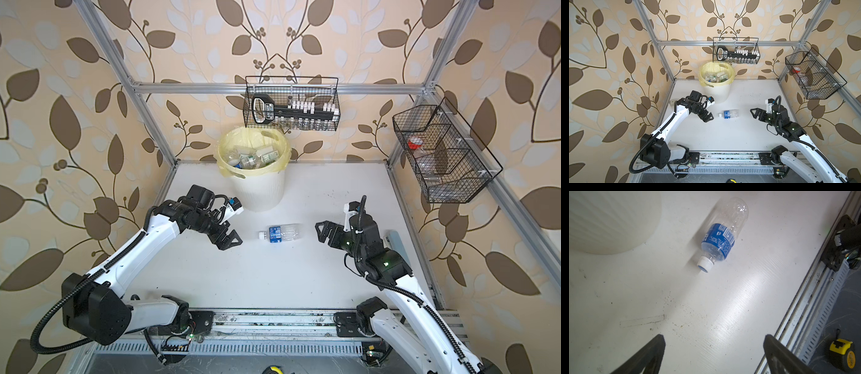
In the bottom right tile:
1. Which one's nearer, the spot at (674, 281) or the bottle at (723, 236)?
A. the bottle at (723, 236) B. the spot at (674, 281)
A
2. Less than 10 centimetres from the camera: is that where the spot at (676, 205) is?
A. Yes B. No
B
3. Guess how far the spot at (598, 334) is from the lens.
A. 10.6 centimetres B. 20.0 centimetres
B
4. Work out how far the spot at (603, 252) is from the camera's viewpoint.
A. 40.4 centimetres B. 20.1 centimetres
B
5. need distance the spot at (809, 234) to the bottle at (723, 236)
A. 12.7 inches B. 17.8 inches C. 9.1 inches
A
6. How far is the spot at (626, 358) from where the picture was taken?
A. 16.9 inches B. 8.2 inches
B
